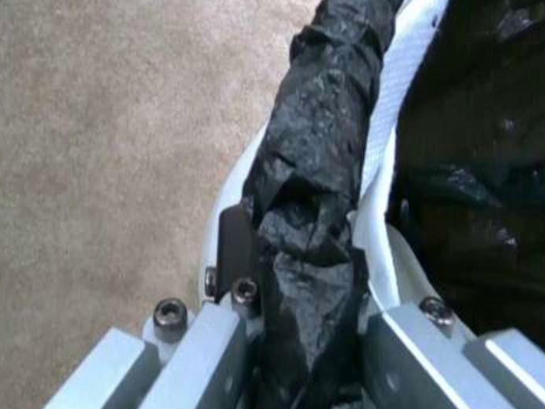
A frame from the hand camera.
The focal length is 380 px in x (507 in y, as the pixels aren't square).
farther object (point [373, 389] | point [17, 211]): Point [17, 211].
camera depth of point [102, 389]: 6.9 centimetres.
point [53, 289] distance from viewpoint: 39.6 centimetres.
